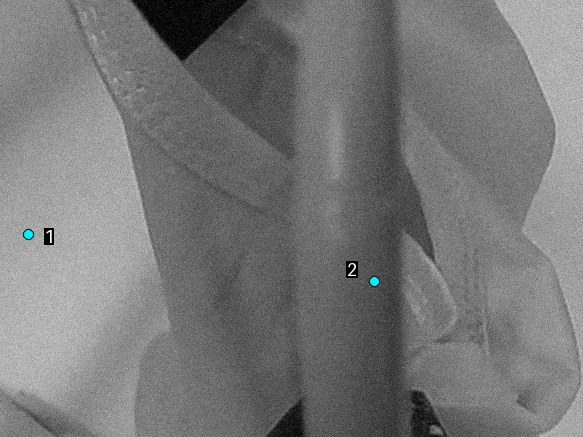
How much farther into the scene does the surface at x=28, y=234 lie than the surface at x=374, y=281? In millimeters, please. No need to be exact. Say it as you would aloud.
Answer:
four hundred eighty-two millimetres
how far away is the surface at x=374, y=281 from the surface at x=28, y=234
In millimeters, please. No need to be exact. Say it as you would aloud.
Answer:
five hundred sixteen millimetres
